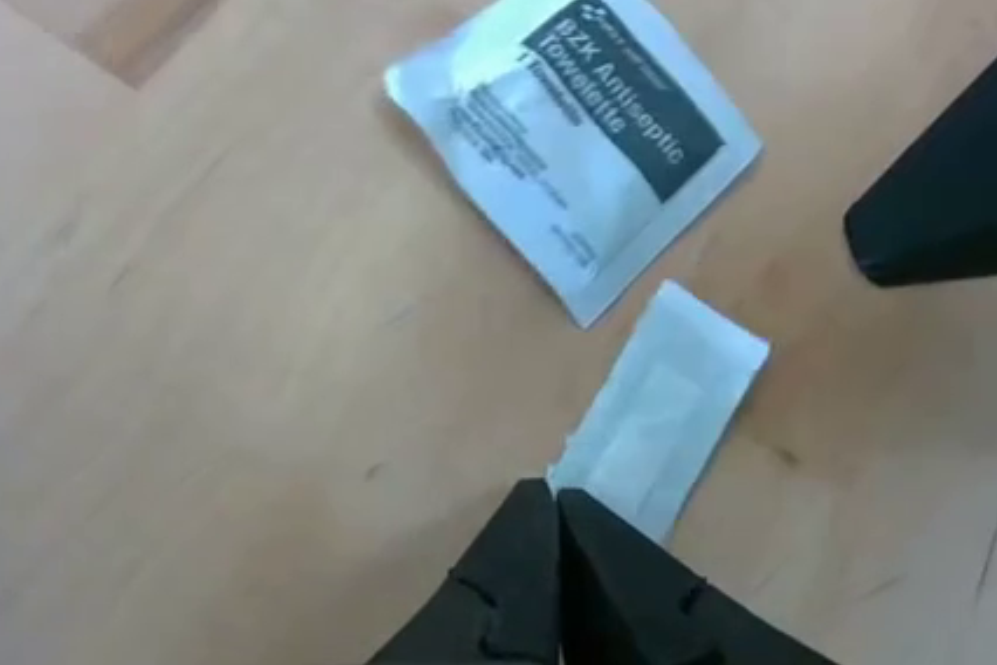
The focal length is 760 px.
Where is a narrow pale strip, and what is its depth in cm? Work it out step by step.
Location: (668, 403)
Edges: (607, 382), (718, 444)
Span in the image = sqrt((718 - 607)^2 + (444 - 382)^2) = 127 px
True span ≈ 2.1 cm
Depth = focal length * true span / span in the image = 760 * 2.1 / 127 = 12.6 cm
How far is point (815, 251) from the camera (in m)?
0.14
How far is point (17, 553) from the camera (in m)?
0.09
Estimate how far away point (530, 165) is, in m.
0.12
